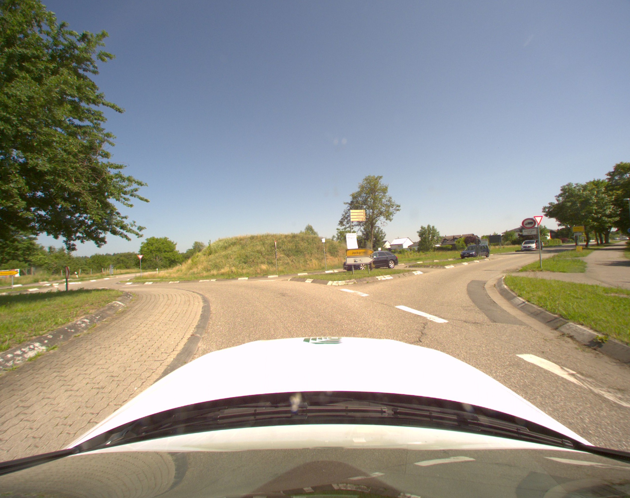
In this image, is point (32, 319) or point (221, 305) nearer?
point (32, 319)

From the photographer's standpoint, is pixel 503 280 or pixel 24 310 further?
pixel 503 280

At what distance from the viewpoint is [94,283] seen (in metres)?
27.7

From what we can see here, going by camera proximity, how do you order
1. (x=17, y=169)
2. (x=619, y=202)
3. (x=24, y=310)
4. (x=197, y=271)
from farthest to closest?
1. (x=619, y=202)
2. (x=197, y=271)
3. (x=24, y=310)
4. (x=17, y=169)

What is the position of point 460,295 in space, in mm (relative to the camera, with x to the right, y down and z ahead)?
(4257, 1425, 7101)

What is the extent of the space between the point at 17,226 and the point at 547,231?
112 meters

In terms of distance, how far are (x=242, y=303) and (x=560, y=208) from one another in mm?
41582

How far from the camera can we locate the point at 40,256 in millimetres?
57129

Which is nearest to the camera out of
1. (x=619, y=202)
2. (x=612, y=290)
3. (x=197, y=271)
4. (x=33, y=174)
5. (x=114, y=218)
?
(x=33, y=174)

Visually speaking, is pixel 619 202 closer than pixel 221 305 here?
No

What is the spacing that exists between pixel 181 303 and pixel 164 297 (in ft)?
4.54

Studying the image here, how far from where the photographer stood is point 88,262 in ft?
249

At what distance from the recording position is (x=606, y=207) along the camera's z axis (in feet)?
92.5

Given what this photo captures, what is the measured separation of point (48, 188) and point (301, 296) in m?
8.11

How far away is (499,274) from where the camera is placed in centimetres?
1190

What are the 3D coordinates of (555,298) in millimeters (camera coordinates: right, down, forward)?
(5542, 1186, 5523)

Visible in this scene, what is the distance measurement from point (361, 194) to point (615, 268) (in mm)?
13817

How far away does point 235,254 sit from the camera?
28.2 meters

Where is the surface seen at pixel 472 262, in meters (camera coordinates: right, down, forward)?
(12.70, 1.23, 19.50)

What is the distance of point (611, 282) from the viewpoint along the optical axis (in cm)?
878

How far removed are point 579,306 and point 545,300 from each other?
1.63 feet

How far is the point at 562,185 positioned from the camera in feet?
101

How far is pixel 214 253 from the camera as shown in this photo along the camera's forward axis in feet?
103
